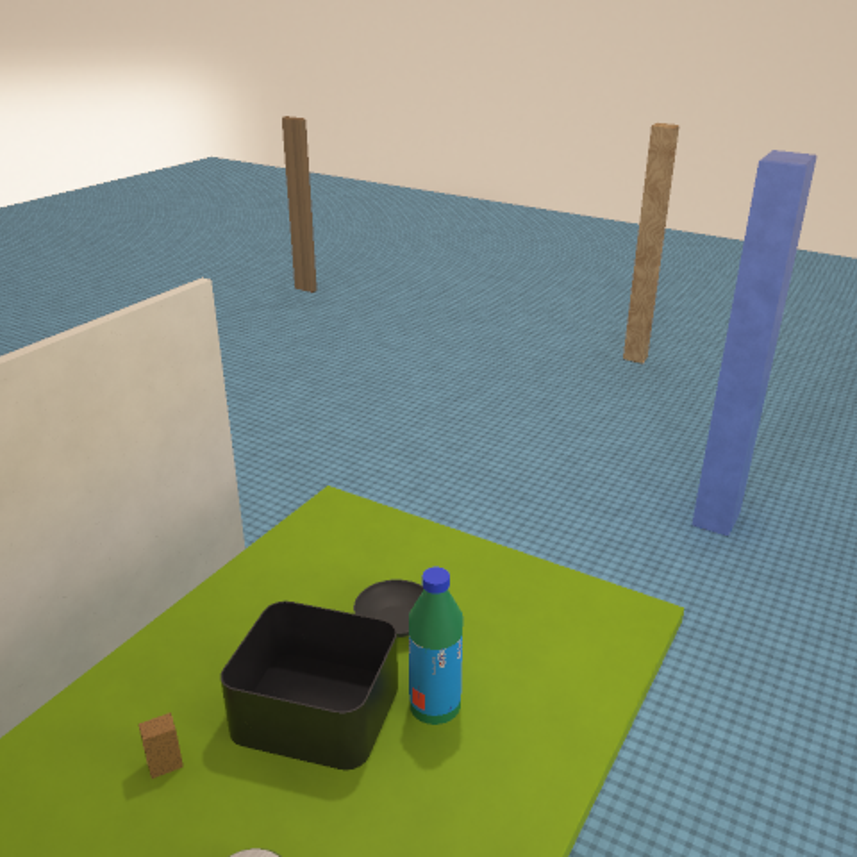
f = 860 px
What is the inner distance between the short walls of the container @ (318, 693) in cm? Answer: 16.7
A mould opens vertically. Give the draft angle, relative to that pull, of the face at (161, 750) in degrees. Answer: 0
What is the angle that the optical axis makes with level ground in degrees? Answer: 29
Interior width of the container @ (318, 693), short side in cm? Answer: 14.7
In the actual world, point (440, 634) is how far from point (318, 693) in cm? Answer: 20.7
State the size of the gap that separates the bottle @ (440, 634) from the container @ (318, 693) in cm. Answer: 1.9
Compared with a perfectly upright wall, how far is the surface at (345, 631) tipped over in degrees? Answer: 0
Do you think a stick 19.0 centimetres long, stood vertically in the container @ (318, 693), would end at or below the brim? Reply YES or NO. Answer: NO
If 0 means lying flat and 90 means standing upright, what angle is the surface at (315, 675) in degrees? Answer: 0
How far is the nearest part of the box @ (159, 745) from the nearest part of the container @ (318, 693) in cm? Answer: 5.7
